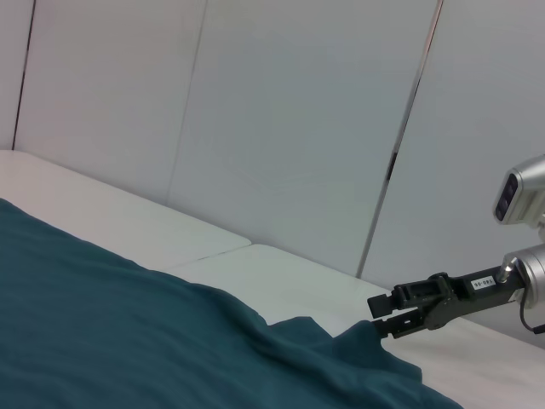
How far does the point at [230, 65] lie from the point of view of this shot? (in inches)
Approximately 34.6 in.
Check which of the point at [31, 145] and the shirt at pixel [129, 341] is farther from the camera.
It's the point at [31, 145].
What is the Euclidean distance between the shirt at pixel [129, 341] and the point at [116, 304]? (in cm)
I'd say 7.3 cm.
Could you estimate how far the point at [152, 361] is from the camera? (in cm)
Depth: 42.9 cm.
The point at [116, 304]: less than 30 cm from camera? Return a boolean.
false
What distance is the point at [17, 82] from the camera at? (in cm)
Around 105.8 cm.
